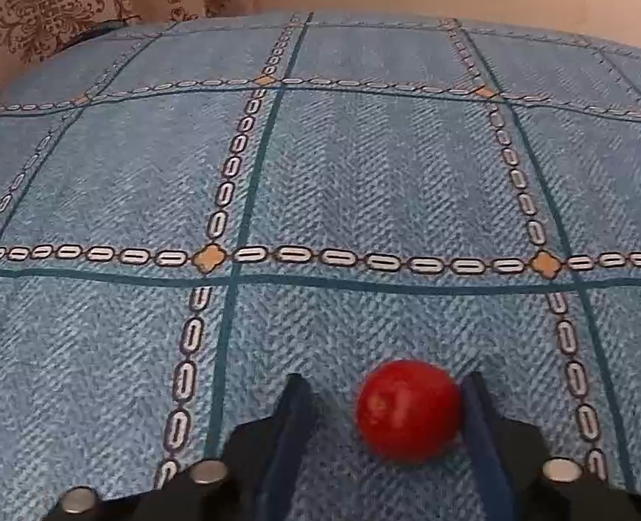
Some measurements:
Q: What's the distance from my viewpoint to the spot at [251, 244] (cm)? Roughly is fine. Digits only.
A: 16
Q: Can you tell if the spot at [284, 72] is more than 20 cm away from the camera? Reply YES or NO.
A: YES
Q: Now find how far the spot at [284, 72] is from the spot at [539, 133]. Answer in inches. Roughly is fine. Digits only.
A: 6
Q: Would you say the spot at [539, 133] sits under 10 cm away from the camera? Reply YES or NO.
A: NO
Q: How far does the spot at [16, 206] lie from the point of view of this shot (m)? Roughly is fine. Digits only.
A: 0.19
